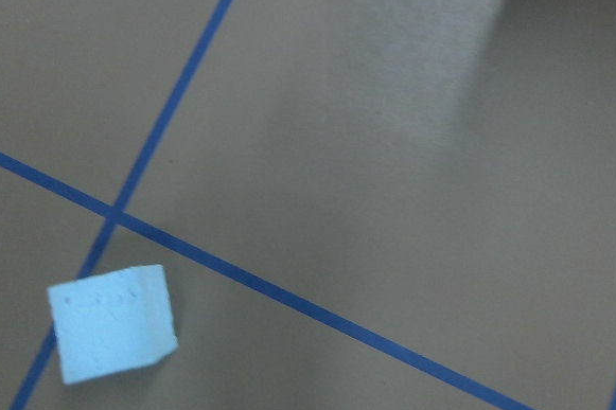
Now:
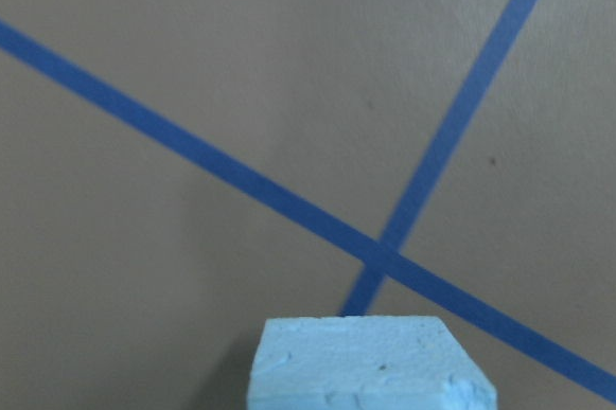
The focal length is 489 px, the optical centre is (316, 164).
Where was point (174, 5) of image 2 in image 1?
out of view
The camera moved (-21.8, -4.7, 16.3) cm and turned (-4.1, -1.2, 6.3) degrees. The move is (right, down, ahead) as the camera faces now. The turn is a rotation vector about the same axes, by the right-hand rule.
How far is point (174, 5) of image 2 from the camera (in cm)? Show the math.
Match in image 1: out of view, so can't triangulate
Estimated depth ≈ 21.2 cm
